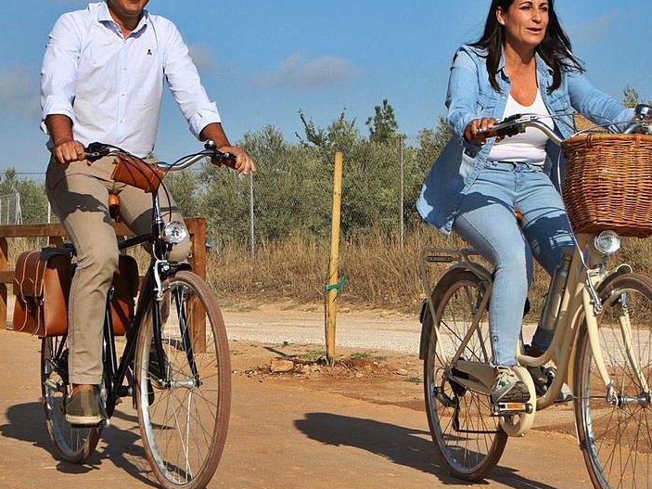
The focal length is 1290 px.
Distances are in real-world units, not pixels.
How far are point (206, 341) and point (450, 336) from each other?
1.35 metres

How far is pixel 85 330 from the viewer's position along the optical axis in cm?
553

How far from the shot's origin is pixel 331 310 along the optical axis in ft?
34.9

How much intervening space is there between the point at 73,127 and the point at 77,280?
661mm

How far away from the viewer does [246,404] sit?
26.3 feet

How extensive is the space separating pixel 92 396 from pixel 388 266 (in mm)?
14648

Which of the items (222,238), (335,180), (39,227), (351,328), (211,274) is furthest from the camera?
(222,238)

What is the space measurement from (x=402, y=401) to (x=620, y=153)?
4290 millimetres

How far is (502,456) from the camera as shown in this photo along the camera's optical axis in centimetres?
624

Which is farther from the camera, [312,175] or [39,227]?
[312,175]

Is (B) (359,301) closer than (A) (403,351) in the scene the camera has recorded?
No

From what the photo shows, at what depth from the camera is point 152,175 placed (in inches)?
216

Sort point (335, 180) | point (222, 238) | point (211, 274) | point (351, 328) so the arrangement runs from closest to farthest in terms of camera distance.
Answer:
1. point (335, 180)
2. point (351, 328)
3. point (211, 274)
4. point (222, 238)

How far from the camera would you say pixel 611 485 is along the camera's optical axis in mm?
4910

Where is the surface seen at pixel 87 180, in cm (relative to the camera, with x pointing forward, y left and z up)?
(557, 102, 27)

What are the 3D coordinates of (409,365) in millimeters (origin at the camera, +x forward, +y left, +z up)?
(10749, -697, -1008)

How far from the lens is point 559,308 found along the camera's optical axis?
16.8 ft

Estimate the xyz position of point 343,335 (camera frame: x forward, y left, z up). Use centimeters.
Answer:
(1421, -19, -100)

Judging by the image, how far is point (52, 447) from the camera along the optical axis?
6361 millimetres

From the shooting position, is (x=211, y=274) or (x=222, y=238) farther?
(x=222, y=238)

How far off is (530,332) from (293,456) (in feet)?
26.2

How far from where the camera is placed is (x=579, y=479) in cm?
567

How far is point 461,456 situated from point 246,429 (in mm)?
1574
